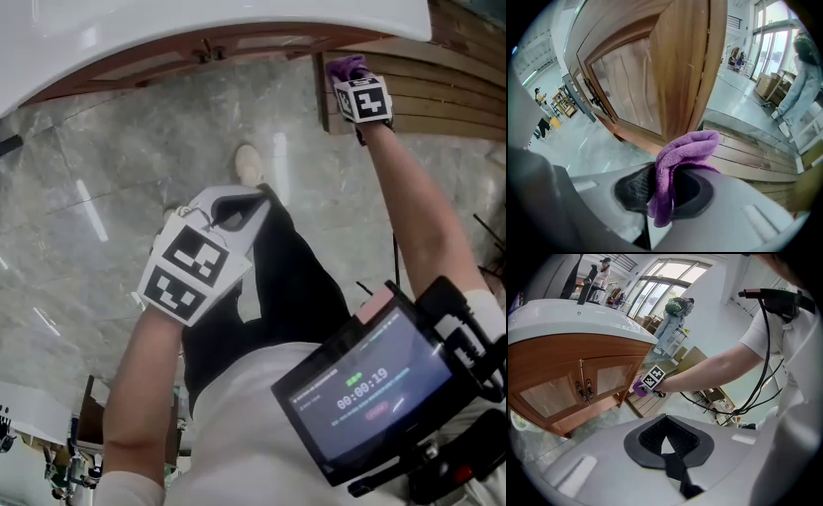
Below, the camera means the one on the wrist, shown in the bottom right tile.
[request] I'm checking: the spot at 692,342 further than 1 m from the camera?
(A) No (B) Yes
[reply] (B)
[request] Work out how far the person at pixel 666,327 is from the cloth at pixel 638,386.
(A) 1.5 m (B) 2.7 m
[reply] (A)
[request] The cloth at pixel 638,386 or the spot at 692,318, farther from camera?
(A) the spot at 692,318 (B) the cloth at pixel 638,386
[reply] (A)
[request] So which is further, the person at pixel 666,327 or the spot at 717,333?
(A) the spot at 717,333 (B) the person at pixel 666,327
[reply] (A)
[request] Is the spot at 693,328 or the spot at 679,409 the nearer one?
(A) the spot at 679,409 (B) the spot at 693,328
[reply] (A)
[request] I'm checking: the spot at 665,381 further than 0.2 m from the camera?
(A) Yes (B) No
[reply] (A)
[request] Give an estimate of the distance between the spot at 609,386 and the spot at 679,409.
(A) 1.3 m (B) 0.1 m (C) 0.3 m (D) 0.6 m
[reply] (A)
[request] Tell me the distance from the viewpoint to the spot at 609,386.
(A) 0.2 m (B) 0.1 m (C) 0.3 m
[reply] (C)
